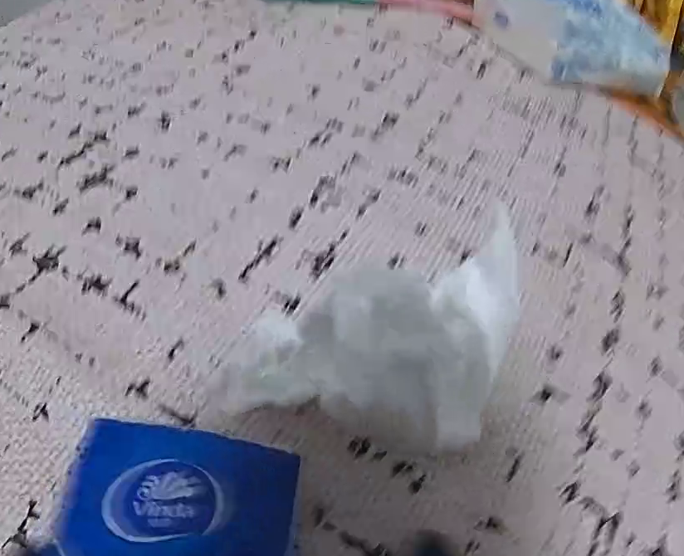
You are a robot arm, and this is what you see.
Tell me how far it is between point (468, 410) and point (597, 375). Give it in centimeters. Roughly is fine.
Answer:
6 cm.
how far away is point (48, 14) from the camera in this shot
Give it in centimeters. Roughly is fine.
Answer:
34 cm.
Q: distance between point (48, 14) and point (61, 173)? Give it in centimeters. Roughly is fine.
Answer:
26 cm.
Which one's further back, point (61, 173) or point (289, 549)?
Answer:
Point (61, 173).
Is point (423, 475) less than 7.9 cm away from where the picture was taken?
Answer:
No.
What distance is point (501, 419) from the camera at? Give it in centimeters. Roughly is fine.
Answer:
14 cm.
